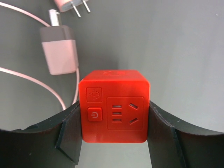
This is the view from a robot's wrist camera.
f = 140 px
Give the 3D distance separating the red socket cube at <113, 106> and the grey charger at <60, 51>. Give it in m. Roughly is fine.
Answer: As the crow flies, the red socket cube at <113, 106> to the grey charger at <60, 51> is 0.07 m.
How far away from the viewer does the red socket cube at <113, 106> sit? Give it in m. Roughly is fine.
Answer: The z-distance from the camera to the red socket cube at <113, 106> is 0.11 m.
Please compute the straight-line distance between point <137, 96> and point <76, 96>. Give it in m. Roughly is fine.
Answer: Point <137, 96> and point <76, 96> are 0.10 m apart.
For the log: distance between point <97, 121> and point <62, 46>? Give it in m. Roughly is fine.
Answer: Between point <97, 121> and point <62, 46>, the distance is 0.08 m.
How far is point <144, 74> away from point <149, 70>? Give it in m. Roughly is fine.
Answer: Between point <144, 74> and point <149, 70>, the distance is 0.01 m.
